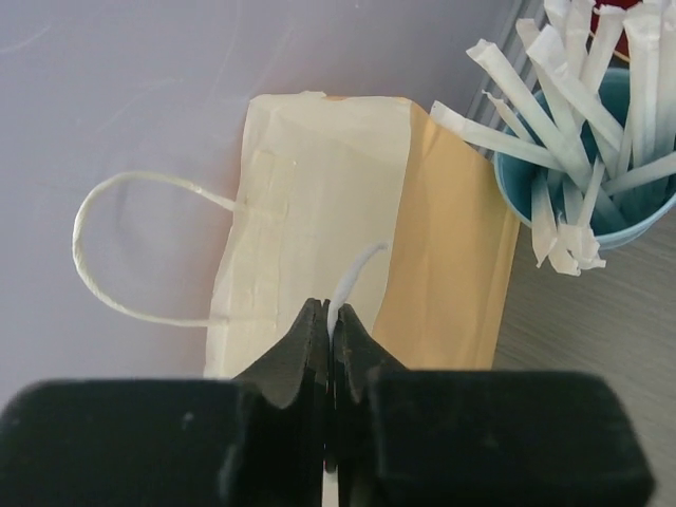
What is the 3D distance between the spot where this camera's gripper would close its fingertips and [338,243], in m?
0.076

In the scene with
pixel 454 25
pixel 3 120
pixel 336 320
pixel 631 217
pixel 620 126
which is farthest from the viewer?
pixel 454 25

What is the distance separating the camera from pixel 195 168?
0.239 meters

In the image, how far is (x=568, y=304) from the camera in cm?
38.8

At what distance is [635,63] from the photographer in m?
0.200

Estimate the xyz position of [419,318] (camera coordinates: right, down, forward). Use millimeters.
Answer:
(49, 38, 251)

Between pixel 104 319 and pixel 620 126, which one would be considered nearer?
pixel 104 319

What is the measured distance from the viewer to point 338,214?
22.0 centimetres

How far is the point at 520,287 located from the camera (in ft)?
1.350

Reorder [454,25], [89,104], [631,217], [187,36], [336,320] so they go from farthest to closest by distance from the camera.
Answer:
[454,25]
[631,217]
[187,36]
[89,104]
[336,320]

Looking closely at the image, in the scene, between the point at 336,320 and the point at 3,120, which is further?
the point at 3,120

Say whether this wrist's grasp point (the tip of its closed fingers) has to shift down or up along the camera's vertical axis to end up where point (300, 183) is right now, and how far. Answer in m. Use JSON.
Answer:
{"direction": "up", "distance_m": 0.059}

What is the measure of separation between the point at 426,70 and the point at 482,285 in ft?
0.671

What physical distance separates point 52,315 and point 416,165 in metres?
0.196

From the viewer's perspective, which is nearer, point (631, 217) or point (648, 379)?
point (631, 217)

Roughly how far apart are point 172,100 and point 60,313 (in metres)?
0.121

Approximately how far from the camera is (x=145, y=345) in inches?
9.90

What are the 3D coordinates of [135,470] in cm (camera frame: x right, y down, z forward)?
(-1.5, 1.6, 3.0)

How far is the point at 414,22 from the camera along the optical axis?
340mm

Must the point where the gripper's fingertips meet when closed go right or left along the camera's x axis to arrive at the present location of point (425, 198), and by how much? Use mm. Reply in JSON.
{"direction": "right", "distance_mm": 51}

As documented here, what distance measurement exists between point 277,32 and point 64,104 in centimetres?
12.5

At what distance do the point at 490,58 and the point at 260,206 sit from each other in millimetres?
156

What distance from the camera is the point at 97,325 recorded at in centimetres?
22.2

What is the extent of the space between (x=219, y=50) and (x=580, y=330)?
1.232ft

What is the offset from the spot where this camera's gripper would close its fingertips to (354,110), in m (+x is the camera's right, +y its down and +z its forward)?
(0.011, -0.093, 0.064)

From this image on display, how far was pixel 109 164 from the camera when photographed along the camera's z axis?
0.656 ft

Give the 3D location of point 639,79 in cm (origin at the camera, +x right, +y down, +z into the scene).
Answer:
(15.1, -8.9, 20.6)
